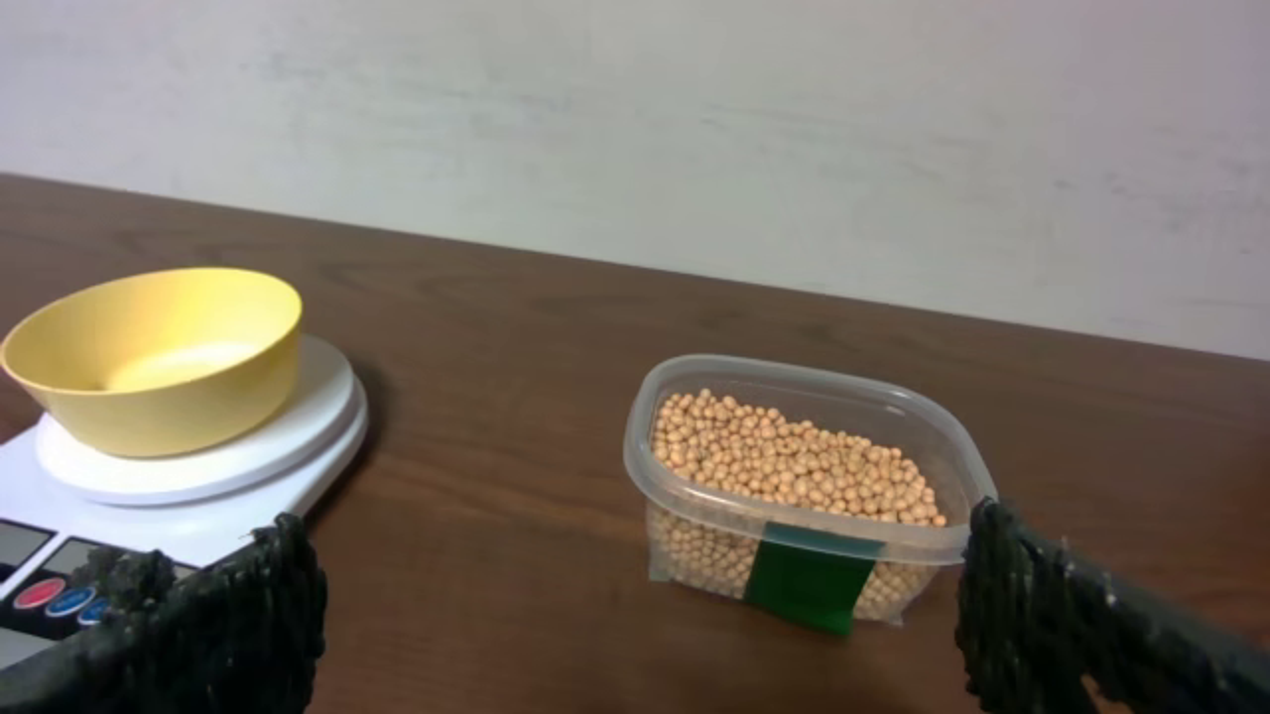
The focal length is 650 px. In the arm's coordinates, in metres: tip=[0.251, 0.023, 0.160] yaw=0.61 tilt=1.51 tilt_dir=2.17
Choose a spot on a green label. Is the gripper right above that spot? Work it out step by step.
Green label: at (804, 586)
Where the gripper would land: below the picture
Error right in the picture ~ 0.085 m
Error up in the picture ~ 0.126 m
Picture right, in the arm's axes = (cos(yaw), sin(yaw)) = (cos(0.61), sin(0.61)) = (0.820, 0.573)
Picture up, in the arm's axes = (-sin(yaw), cos(yaw)) = (-0.573, 0.820)
Move = error right * picture right + error up * picture up = 0.085 * (0.820, 0.573) + 0.126 * (-0.573, 0.820) = (-0.002, 0.152) m
New position = tip + move = (0.251, 0.023) + (-0.002, 0.152) = (0.249, 0.175) m
Length of the move = sqrt((-0.002)**2 + 0.152**2) = 0.152 m
Lined up (within 0.02 m)? 0.152 >= 0.02, so no
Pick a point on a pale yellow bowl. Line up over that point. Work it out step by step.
Pale yellow bowl: at (155, 359)
Where the gripper would land: below the picture
Error right in the picture ~ -0.244 m
Error up in the picture ~ 0.227 m
Picture right, in the arm's axes = (cos(yaw), sin(yaw)) = (cos(0.61), sin(0.61)) = (0.820, 0.573)
Picture up, in the arm's axes = (-sin(yaw), cos(yaw)) = (-0.573, 0.820)
Move = error right * picture right + error up * picture up = -0.244 * (0.820, 0.573) + 0.227 * (-0.573, 0.820) = (-0.330, 0.046) m
New position = tip + move = (0.251, 0.023) + (-0.330, 0.046) = (-0.079, 0.069) m
Length of the move = sqrt((-0.330)**2 + 0.046**2) = 0.333 m
Lined up to begin with (within 0.02 m)? 0.333 >= 0.02, so no
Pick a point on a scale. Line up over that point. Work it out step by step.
Scale: at (183, 504)
Where the gripper would land: below the picture
Error right in the picture ~ -0.190 m
Error up in the picture ~ 0.150 m
Picture right, in the arm's axes = (cos(yaw), sin(yaw)) = (cos(0.61), sin(0.61)) = (0.820, 0.573)
Picture up, in the arm's axes = (-sin(yaw), cos(yaw)) = (-0.573, 0.820)
Move = error right * picture right + error up * picture up = -0.190 * (0.820, 0.573) + 0.150 * (-0.573, 0.820) = (-0.242, 0.014) m
New position = tip + move = (0.251, 0.023) + (-0.242, 0.014) = (0.009, 0.037) m
Length of the move = sqrt((-0.242)**2 + 0.014**2) = 0.242 m
Lined up to begin with (within 0.02 m)? 0.242 >= 0.02, so no
